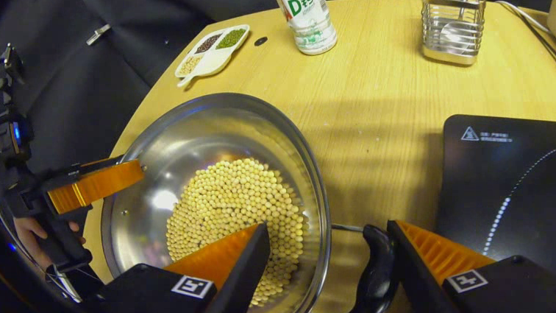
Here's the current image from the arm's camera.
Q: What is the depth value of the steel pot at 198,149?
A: 27.9 centimeters
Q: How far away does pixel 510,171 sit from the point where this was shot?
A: 10.0 centimeters
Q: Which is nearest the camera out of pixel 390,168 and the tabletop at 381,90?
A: pixel 390,168
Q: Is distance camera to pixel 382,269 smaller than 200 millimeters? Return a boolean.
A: true
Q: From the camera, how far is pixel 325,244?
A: 13.1 centimeters
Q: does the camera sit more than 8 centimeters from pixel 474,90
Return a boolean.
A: true
